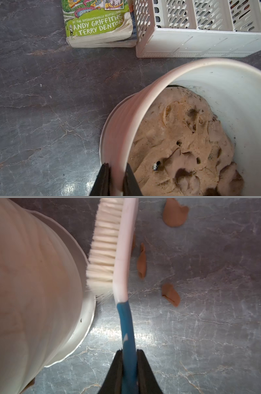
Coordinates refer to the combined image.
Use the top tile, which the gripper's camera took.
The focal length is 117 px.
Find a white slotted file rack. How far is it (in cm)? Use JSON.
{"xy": [201, 42], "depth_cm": 24.3}
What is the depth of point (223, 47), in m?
0.27
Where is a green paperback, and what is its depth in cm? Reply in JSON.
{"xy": [98, 26], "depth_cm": 22.6}
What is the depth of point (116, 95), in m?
0.26
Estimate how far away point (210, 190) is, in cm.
13.9
